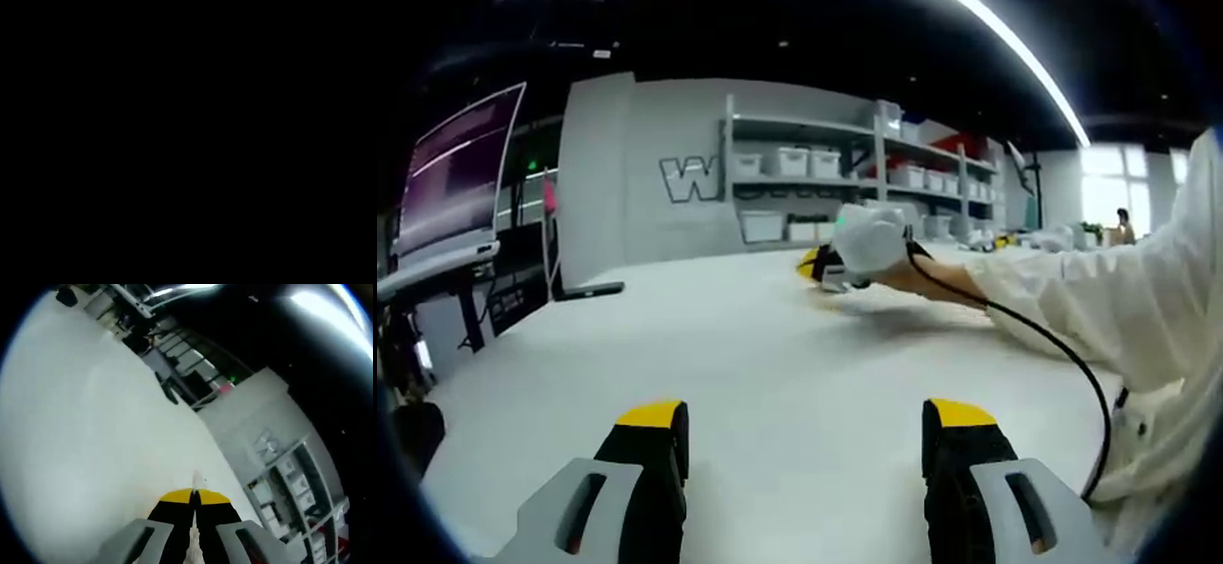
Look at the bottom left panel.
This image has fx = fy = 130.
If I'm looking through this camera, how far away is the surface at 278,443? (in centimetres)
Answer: 202.9 centimetres
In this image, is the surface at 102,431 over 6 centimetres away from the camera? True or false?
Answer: true
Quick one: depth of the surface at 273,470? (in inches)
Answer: 75.2 inches
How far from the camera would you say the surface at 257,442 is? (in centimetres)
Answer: 222.2 centimetres
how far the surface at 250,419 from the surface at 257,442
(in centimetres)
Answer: 47.0 centimetres
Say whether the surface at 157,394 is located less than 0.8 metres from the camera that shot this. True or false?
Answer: true
